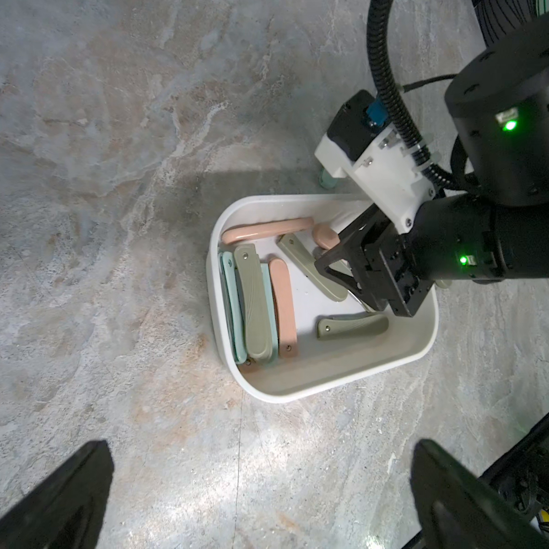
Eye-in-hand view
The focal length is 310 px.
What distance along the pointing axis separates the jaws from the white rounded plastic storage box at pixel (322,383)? about 5.3 inches
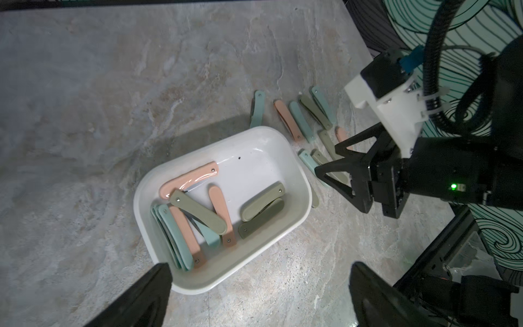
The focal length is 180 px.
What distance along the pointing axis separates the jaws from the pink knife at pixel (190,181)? about 7.7 inches
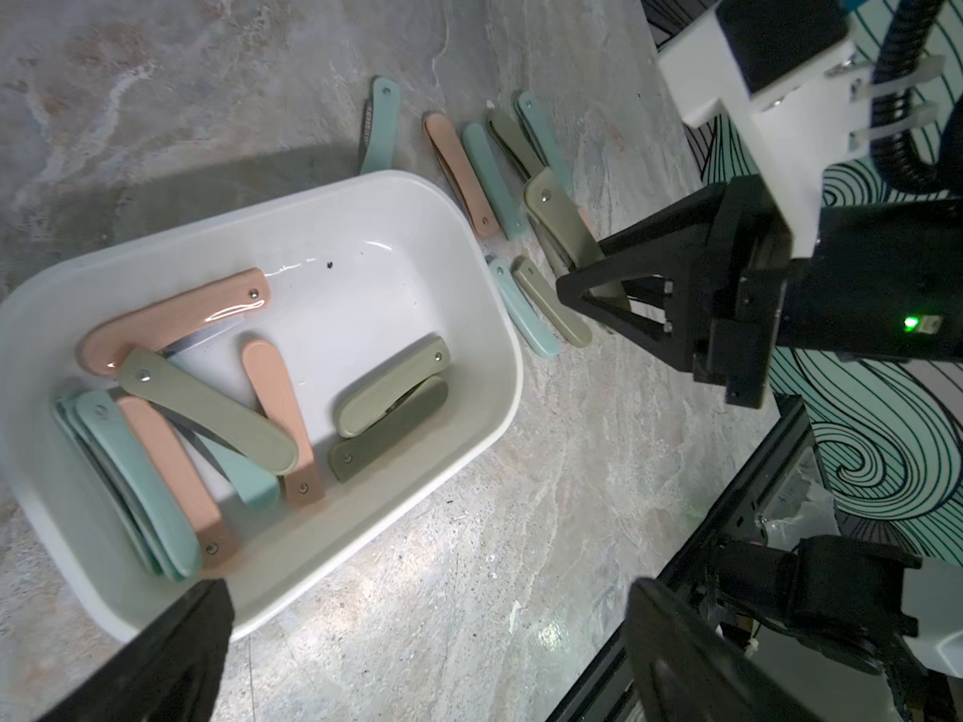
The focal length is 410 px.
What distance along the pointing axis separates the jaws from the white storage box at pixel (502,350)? about 7.2 inches
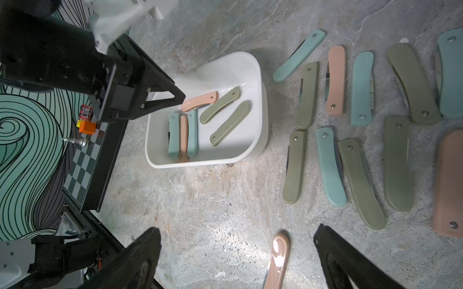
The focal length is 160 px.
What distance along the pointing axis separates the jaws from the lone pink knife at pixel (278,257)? about 2.8 inches
